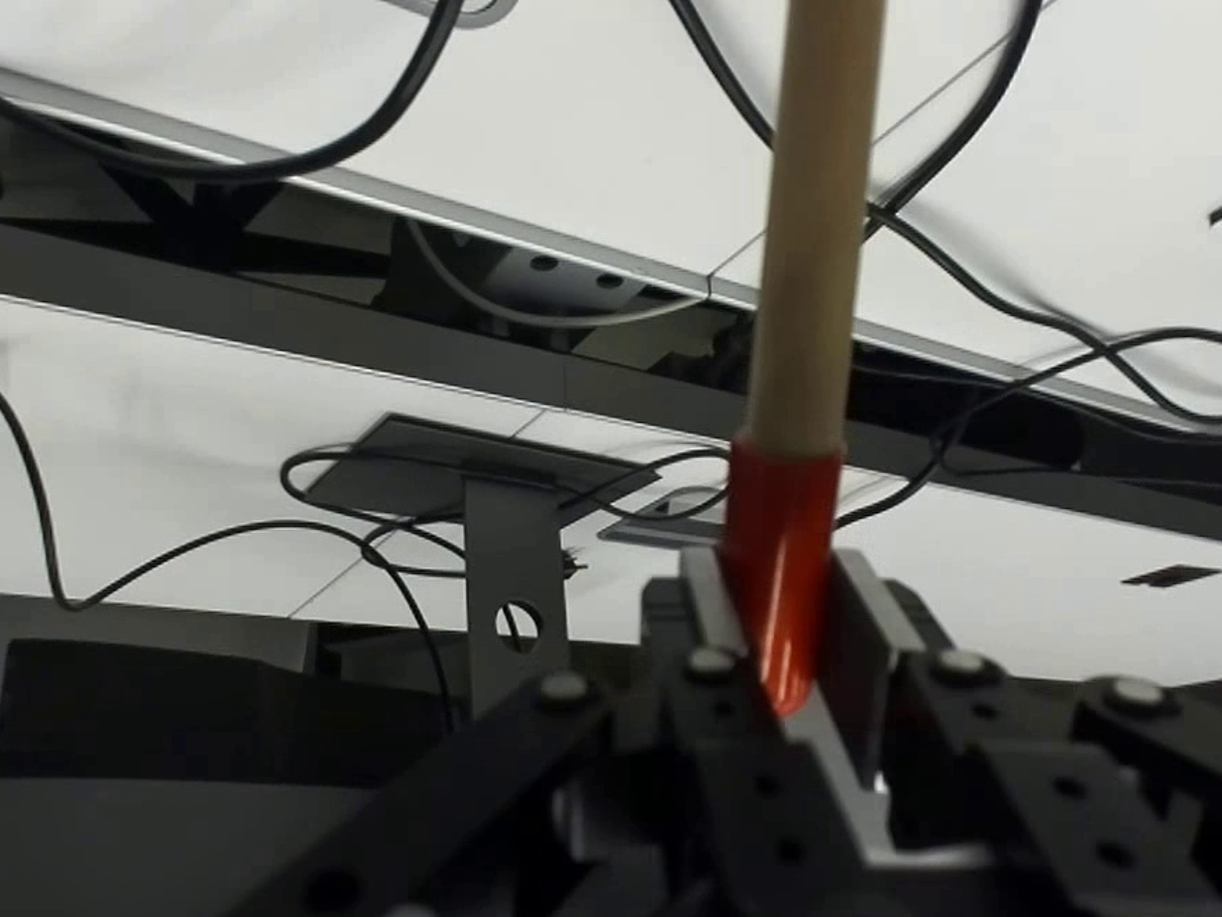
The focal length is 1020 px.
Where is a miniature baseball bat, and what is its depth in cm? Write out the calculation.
Pixel: (820, 236)
Edge pixels: (753, 349), (849, 360)
Apparent span = √((849 - 753)² + (360 - 349)²) = 97 px
True span ≈ 1.5 cm
Depth = focal length × true span / apparent span = 1020 × 1.5 / 97 = 15.8 cm
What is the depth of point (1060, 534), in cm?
95.6
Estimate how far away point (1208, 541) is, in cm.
98.2
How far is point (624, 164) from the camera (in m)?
0.45
